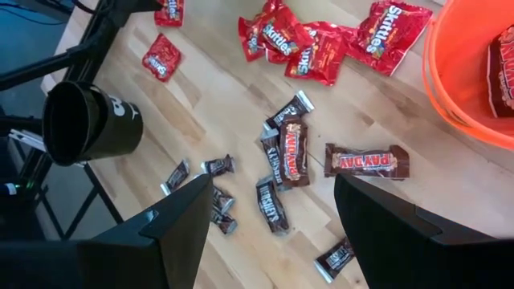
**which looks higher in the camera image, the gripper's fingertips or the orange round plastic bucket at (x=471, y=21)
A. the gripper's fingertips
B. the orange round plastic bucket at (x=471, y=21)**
B

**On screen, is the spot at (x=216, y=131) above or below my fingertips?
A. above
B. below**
A

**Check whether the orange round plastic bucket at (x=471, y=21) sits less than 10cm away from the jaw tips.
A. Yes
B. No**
B

